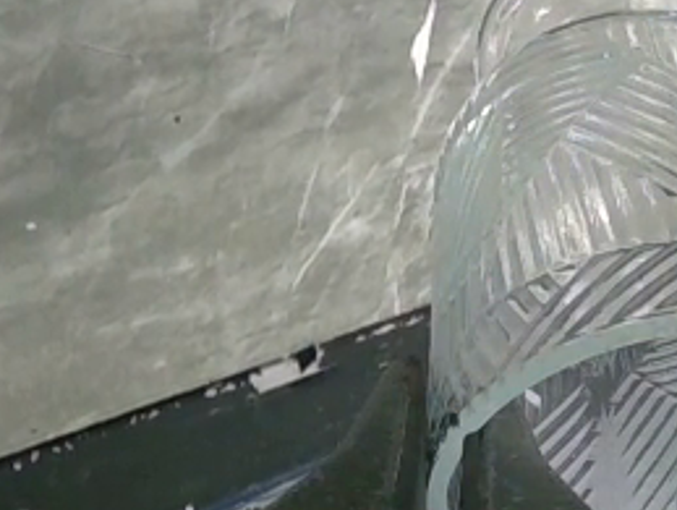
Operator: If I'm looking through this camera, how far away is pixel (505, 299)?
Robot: 11.9 cm.
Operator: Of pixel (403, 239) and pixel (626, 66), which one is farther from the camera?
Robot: Pixel (403, 239).
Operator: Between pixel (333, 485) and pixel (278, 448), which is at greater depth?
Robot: Pixel (278, 448).
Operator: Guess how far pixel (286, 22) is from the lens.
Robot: 28.9 cm.
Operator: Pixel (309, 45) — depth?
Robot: 29.9 cm.
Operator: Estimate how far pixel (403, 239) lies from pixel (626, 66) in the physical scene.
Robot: 23.4 cm.
